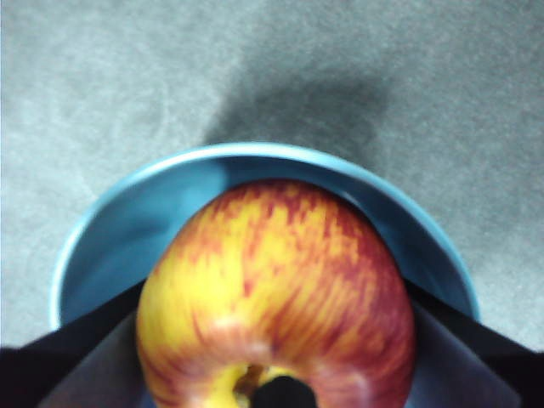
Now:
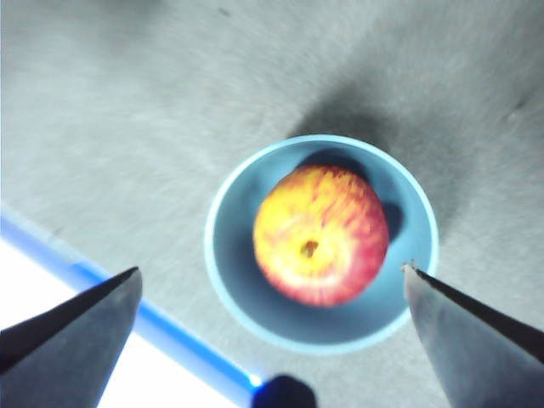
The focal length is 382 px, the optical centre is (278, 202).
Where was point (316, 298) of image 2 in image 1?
out of view
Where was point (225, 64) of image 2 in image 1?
[80, 27]
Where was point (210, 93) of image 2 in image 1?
[67, 81]
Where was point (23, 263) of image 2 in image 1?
out of view
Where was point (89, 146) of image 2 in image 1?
out of view
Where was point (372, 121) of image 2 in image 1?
[340, 92]
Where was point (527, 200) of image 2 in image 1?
out of view
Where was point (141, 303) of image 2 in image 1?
on the gripper
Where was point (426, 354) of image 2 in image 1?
on the gripper
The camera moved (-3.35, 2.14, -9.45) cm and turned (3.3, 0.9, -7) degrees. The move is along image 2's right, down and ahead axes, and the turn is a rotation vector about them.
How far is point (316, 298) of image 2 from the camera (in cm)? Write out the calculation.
Same point in image 1: out of view, so can't triangulate
Estimated depth ≈ 20.6 cm
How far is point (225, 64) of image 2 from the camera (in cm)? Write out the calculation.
Same point in image 1: (80, 27)
Lens distortion: small
Without the rotation = (80, 27) rotated by (-3.3, -0.9, 7) degrees = (99, 29)
Shift in x = 99 − 225 = -126 px
Pixels from centre = 99 − 278 = -179 px
Depth = (focal length × move right − pixels from centre × move ahead) ÷ shift = (382 × (-3.35) − (-179) × (-9.45)) ÷ (-126) = (-1279.7 − 1691.55) ÷ (-126) = -2971.25 ÷ (-126) = 23.6 cm
